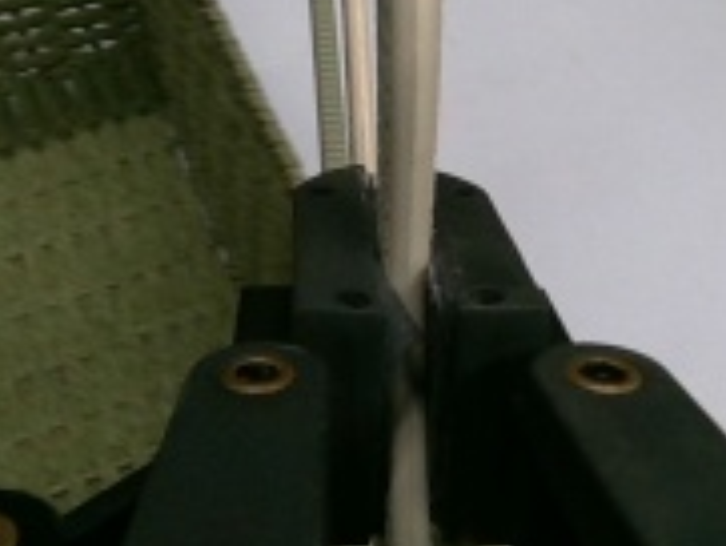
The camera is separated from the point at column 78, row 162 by 38 centimetres.
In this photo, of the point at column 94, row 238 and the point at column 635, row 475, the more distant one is the point at column 94, row 238.
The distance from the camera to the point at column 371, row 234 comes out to 10 centimetres.
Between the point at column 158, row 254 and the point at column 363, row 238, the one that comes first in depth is the point at column 363, row 238.
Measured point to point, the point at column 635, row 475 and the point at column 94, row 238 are 33 centimetres apart.
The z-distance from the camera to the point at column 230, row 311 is 36 centimetres.
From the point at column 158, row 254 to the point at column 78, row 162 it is 6 centimetres.
